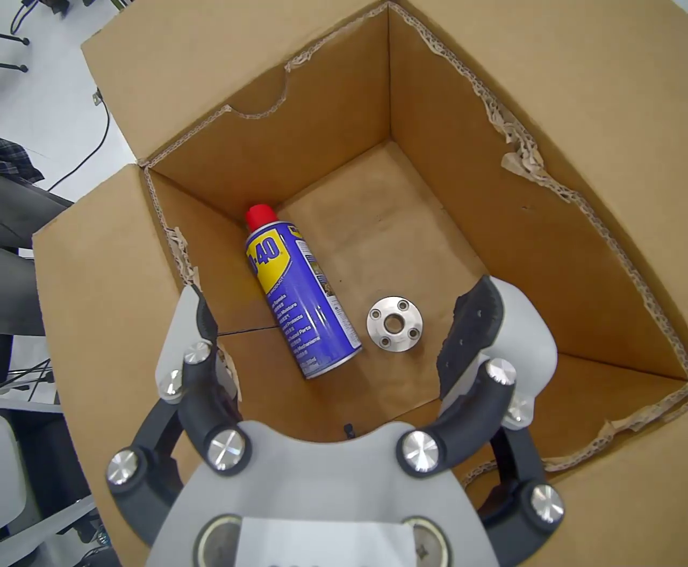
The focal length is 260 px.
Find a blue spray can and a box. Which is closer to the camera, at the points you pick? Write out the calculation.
Blue spray can: at (300, 302), depth: about 24.5 cm
Box: at (484, 106), depth: about 15.1 cm
Depths: 15.1 < 24.5
Closer: box
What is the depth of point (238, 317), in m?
0.210
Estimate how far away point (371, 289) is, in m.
0.296
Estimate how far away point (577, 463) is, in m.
0.116
